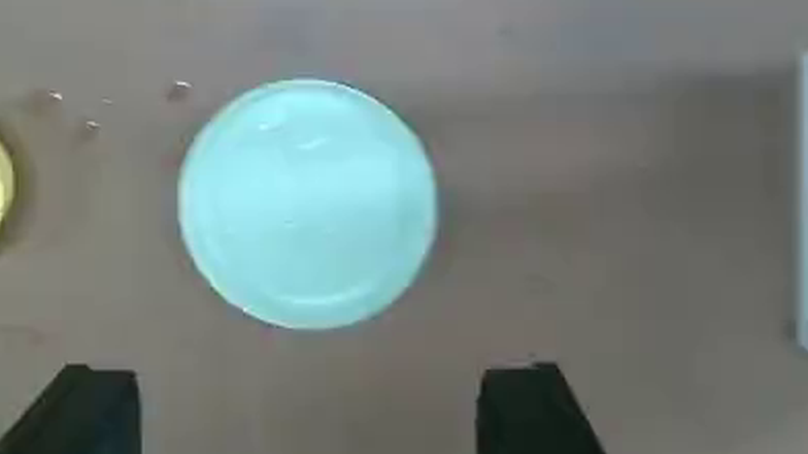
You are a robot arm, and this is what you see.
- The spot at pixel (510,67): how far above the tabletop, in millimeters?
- It's 0 mm up.
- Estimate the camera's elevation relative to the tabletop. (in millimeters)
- It's 575 mm up.
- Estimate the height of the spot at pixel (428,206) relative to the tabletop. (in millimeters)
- Its height is 15 mm.
